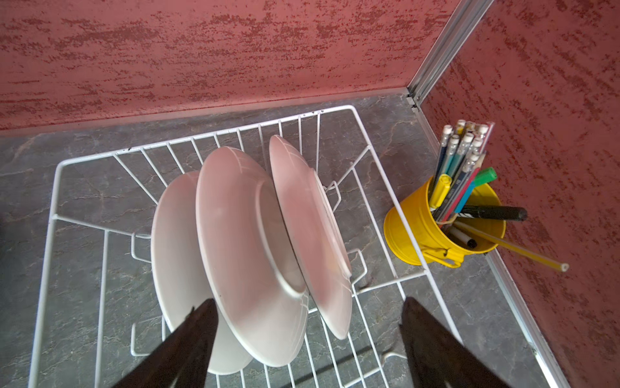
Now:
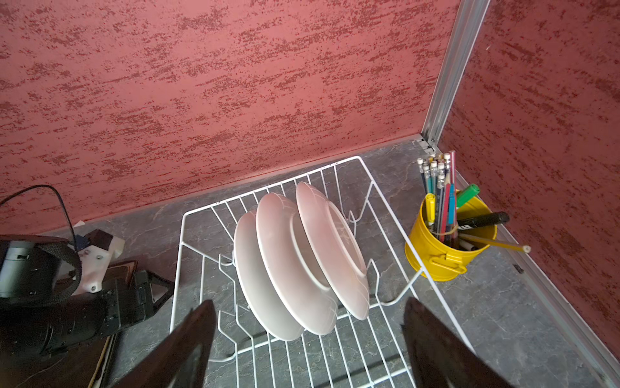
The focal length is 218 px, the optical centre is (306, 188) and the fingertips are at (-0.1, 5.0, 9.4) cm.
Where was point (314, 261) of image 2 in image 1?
[289, 252]
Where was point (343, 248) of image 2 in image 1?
[333, 239]
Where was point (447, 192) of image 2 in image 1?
[471, 177]
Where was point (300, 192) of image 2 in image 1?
[274, 150]
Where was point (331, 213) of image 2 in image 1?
[316, 185]
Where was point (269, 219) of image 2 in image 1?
[220, 188]
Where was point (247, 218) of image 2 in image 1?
[182, 185]
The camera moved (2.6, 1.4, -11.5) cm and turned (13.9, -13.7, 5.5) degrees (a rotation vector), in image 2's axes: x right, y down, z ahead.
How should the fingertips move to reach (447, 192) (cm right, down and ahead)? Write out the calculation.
In image 1: (471, 177)
Lens distortion: small
Without the rotation = (471, 177) rotated by (-13.9, 13.7, -5.5) degrees = (576, 211)
Shift in x = 576 − 447 = 129 px
Pixels from centre = 576 − 306 = 270 px
Depth = (focal length × move right − pixels from centre × move ahead) ÷ shift = (218 × 2.6 − 270 × (-11.5)) ÷ 129 = (566.8 − (-3105)) ÷ 129 = 3671.8 ÷ 129 = 28.5 cm
Right of the camera ≈ 18.6 cm
Down from the camera ≈ 0.4 cm
Offset = (right, down, depth) − fingertips = (18.6, 0.4, 28.5) − (-0.1, 5.0, 9.4) = (18.7, -4.6, 19.1) cm
Would closing now pinch that exact spot? no
